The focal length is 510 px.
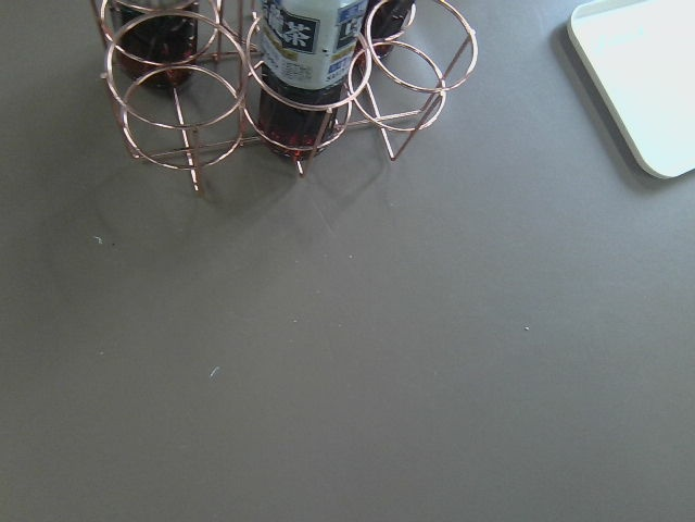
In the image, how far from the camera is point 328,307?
421mm

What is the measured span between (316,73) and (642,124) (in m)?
0.419

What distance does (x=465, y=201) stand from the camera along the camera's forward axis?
48.0cm

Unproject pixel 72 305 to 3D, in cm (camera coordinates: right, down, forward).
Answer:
(-20.4, 3.0, 37.4)

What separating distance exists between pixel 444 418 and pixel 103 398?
0.869ft

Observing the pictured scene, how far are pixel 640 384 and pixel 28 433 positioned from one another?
1.684ft

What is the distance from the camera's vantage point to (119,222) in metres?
0.397

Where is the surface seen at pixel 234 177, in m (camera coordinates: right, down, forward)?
(-0.097, -0.073, 0.430)

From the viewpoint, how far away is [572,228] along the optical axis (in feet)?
1.649

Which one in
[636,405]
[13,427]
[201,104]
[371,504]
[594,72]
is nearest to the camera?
[13,427]

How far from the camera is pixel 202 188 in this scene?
0.420 meters

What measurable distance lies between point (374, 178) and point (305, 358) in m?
0.173

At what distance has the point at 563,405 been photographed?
1.480 feet

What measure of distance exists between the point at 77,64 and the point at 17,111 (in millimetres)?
62

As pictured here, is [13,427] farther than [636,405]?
No

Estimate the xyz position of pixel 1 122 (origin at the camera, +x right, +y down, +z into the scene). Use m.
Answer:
(-0.272, -0.111, 0.394)

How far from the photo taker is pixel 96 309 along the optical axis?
0.377 meters

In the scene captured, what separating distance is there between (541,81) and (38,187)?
1.611 ft

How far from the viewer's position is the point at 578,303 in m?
0.482

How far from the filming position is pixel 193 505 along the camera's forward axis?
0.360 metres

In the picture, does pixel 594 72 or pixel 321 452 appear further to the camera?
pixel 594 72

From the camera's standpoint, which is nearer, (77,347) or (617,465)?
(77,347)

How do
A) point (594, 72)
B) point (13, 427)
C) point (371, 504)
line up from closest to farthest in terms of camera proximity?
point (13, 427) < point (371, 504) < point (594, 72)
